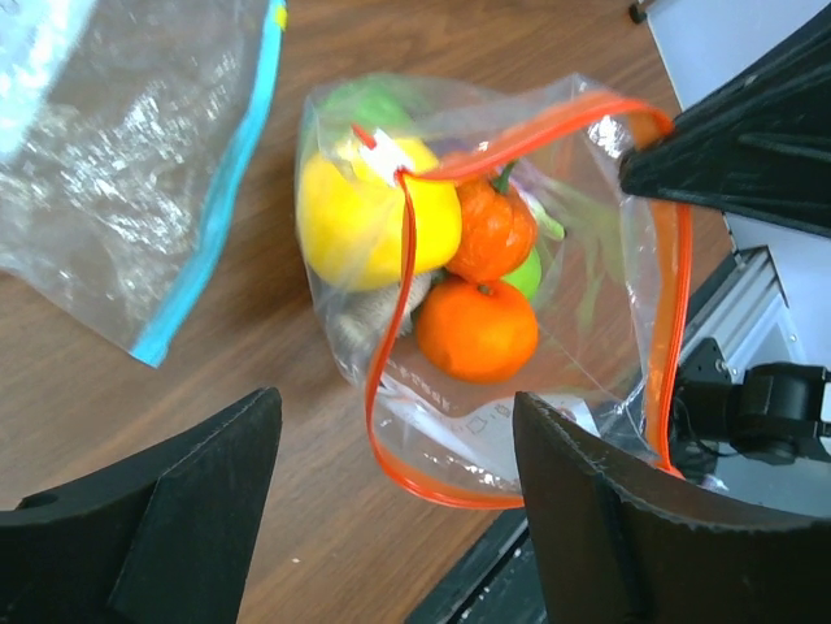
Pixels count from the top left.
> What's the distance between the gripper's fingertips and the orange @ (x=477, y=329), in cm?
That's about 13.1 centimetres.
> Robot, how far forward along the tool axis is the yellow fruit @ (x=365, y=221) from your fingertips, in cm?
9.4 centimetres from the fingertips.
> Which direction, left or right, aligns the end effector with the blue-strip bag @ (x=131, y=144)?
The blue-strip bag @ (x=131, y=144)? left.
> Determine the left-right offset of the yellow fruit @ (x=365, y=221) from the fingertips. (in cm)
Roughly 1.6 centimetres left for the yellow fruit @ (x=365, y=221).
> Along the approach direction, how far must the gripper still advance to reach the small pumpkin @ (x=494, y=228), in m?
Approx. 0.134 metres.
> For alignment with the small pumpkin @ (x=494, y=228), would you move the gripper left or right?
I'd say right.
